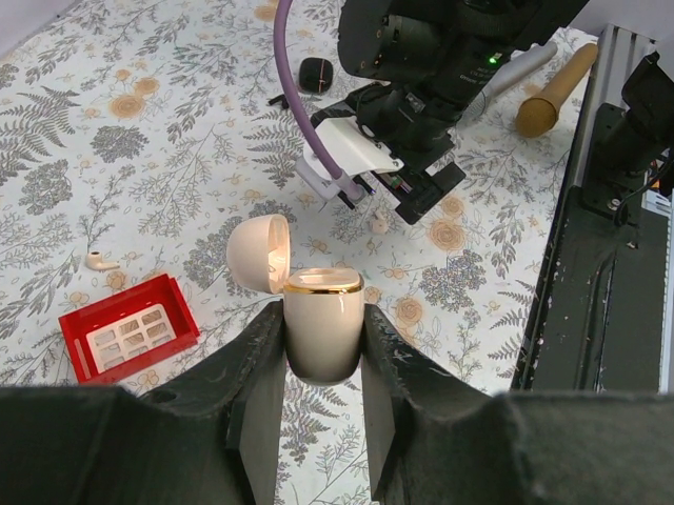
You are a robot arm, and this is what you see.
the point at (318, 53) z distance from camera ... 63.6 centimetres.
farther from lens, the point at (38, 76) or the point at (410, 44) ... The point at (38, 76).
the point at (501, 330) camera range ... 45.6 centimetres.
farther target (the point at (356, 452), the point at (165, 83)) ... The point at (165, 83).
the point at (394, 466) camera range ... 7.2 centimetres.
spatial distance the point at (38, 76) to the point at (165, 83) ... 15.6 centimetres.
